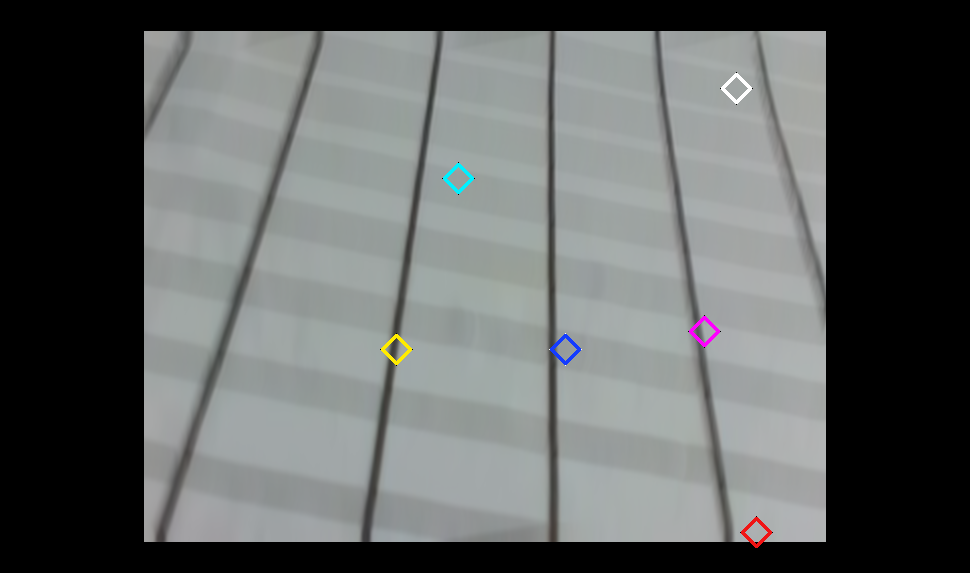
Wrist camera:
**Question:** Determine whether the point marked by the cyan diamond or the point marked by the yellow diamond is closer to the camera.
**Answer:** The point marked by the yellow diamond.

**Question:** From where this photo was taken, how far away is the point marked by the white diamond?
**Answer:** Approximately 553 mm.

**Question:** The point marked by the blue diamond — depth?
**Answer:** Approximately 379 mm.

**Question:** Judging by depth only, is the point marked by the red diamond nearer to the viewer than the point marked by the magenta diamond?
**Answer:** Yes.

